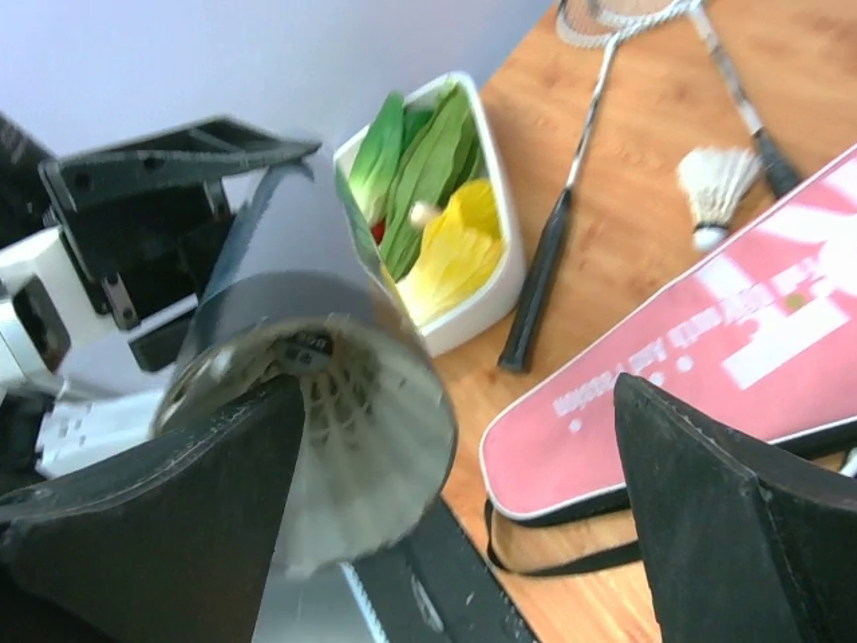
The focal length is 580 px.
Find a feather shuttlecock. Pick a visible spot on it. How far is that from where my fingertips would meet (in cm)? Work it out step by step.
Where the fingertips would meet: at (435, 388), depth ≈ 14.9 cm
Feather shuttlecock: at (718, 173), depth ≈ 47.3 cm
Ahead = object depth - fingertip depth = 47.3 - 14.9 = 32.4 cm
Right of the fingertips ≈ 22.1 cm
Down from the fingertips ≈ -13.8 cm
Straight-line distance = √(ahead² + right² + down²) = √(32.4² + 22.1² + (-13.8)²) = 41.6 cm
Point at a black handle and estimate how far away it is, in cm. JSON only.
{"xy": [513, 361], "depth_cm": 54.8}
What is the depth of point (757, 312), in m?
0.414
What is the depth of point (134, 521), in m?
0.074
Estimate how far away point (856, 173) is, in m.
0.419
